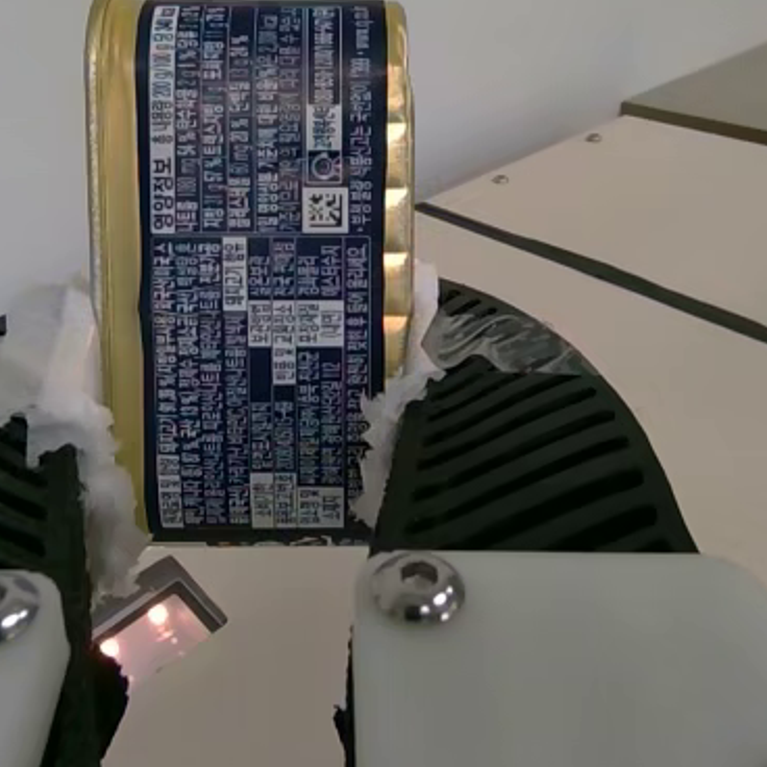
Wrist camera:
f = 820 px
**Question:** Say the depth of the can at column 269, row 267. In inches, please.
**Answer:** About 4.5 inches from the camera.

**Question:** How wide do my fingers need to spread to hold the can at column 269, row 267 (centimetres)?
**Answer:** That'd be about 4.5 centimetres.

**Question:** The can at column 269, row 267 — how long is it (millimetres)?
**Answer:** Probably 77 millimetres.

